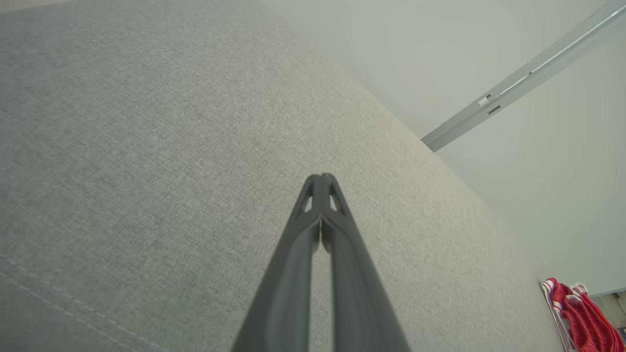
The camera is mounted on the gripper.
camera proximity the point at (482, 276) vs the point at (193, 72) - the point at (193, 72)
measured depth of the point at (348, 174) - 10.2 inches
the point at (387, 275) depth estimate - 8.6 inches
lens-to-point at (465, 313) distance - 10.0 inches
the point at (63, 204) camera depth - 4.9 inches
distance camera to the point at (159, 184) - 6.0 inches
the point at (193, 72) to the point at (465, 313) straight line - 14.7 inches
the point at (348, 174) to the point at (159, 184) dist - 6.9 inches
